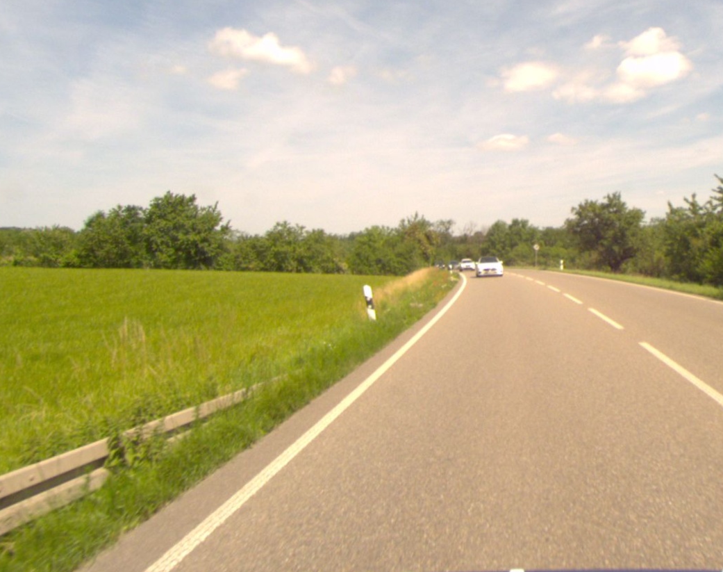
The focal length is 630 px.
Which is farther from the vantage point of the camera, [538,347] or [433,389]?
[538,347]

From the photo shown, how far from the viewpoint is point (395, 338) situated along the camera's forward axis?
39.4ft

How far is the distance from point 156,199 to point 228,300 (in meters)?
49.5

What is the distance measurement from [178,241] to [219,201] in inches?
326

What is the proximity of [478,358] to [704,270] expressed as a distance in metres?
20.5

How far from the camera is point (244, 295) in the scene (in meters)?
37.2

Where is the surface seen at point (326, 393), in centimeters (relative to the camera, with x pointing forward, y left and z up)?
(780, 31, -124)

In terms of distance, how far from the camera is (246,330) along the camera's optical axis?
76.2 feet

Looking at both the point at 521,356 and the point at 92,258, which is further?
the point at 92,258

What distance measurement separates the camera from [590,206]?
56.5 metres

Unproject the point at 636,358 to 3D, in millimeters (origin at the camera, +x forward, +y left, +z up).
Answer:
(8604, -4019, -1087)

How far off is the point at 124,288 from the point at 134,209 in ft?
128

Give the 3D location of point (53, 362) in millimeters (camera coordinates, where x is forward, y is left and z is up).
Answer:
(17358, 6878, -1746)

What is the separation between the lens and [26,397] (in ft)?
45.1

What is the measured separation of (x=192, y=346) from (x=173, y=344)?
0.66 m

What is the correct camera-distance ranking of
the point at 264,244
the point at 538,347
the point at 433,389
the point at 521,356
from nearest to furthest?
the point at 433,389 → the point at 521,356 → the point at 538,347 → the point at 264,244

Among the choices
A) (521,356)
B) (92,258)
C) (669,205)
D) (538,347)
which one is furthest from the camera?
(92,258)

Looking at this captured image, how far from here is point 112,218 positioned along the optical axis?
7577 cm

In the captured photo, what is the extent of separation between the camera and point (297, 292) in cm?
3884

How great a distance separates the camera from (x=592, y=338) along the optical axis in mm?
10890

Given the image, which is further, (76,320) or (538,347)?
(76,320)

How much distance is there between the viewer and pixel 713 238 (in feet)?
86.7

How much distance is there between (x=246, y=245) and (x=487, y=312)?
65757 mm
